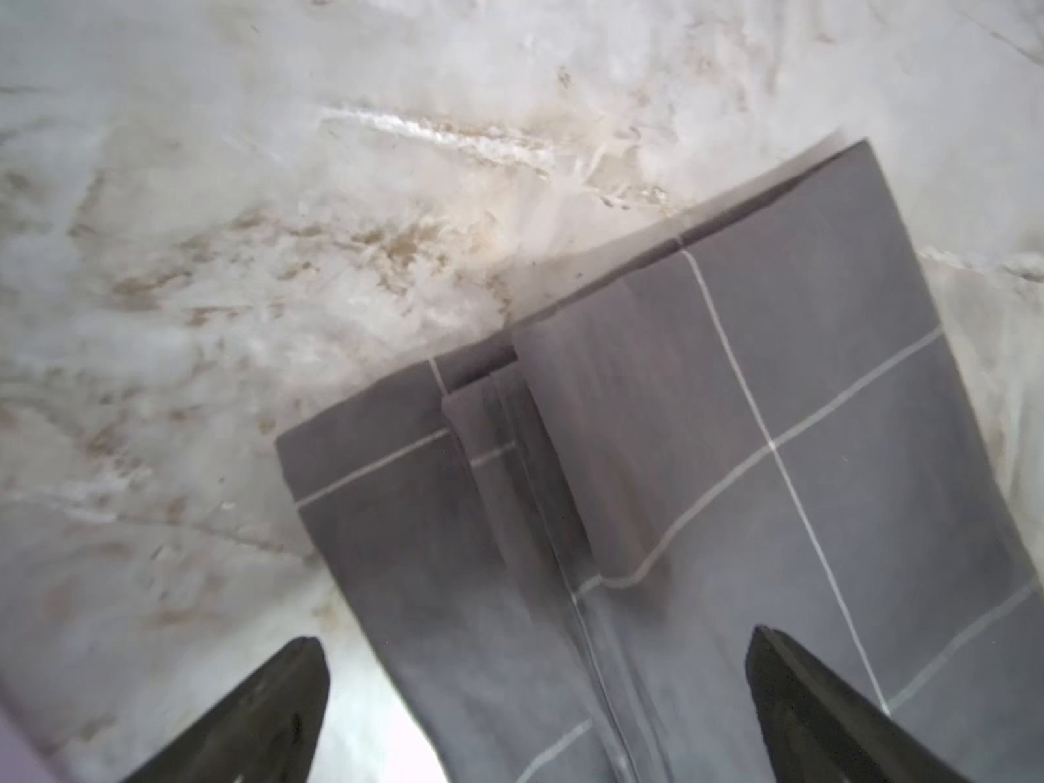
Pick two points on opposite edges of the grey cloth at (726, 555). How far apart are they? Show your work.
Physical size: about 21.7 cm
Edge pixels: (397, 685), (984, 455)
Apparent size = sqrt((984 - 397)^2 + (685 - 455)^2) = 630 px
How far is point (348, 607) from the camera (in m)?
0.120
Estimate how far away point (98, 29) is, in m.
0.108
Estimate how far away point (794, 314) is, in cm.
14.5
